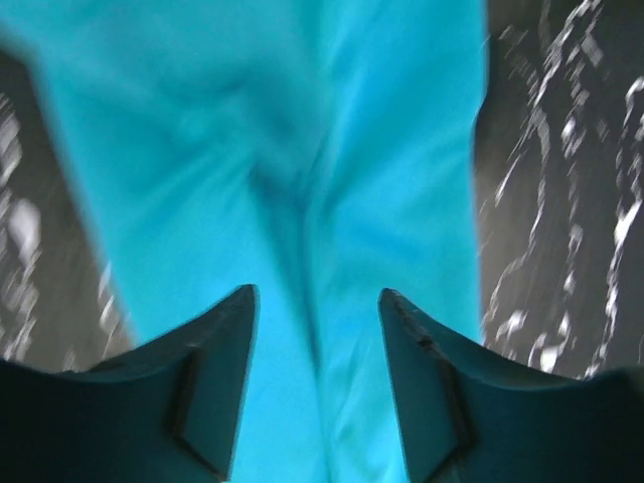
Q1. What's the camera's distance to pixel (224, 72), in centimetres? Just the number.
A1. 18.8

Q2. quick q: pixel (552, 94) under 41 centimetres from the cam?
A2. yes

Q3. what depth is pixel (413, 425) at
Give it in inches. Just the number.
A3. 3.9

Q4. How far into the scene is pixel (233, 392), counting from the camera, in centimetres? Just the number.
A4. 11.5

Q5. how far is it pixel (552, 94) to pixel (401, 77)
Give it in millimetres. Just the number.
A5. 99

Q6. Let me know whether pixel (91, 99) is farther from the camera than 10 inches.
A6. no

